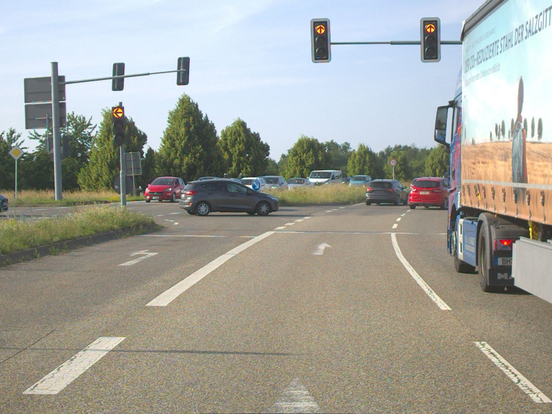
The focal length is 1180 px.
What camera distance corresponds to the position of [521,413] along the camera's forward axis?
7.83 meters

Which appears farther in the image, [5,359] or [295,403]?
[5,359]

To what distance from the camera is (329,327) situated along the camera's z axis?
12.5 meters

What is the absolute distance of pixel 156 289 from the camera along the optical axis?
16307 mm

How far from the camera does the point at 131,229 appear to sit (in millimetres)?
31306

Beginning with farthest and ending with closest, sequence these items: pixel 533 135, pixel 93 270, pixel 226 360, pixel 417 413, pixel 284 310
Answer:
pixel 93 270 → pixel 284 310 → pixel 533 135 → pixel 226 360 → pixel 417 413

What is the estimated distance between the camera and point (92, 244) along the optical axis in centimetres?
2628

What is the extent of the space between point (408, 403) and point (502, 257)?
7.78m

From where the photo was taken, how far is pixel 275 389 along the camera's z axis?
869 cm

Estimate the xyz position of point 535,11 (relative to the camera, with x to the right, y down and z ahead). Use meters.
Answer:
(2.90, -2.17, 13.24)

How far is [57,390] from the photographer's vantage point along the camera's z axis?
858cm

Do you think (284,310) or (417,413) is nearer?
(417,413)

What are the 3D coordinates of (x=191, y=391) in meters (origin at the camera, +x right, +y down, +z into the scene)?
(-0.61, 1.32, 8.55)

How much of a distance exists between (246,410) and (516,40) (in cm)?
804

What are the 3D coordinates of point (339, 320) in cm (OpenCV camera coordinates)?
(69, 124, 1297)

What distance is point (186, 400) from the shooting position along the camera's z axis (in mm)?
8149

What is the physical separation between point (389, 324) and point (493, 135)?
4.05 metres

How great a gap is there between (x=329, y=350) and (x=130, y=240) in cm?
1836

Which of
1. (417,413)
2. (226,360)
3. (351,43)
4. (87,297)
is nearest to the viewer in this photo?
(417,413)

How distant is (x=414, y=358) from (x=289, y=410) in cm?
267

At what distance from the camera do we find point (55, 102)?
2436 inches

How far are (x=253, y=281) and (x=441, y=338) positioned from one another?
658 cm

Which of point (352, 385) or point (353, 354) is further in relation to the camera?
point (353, 354)
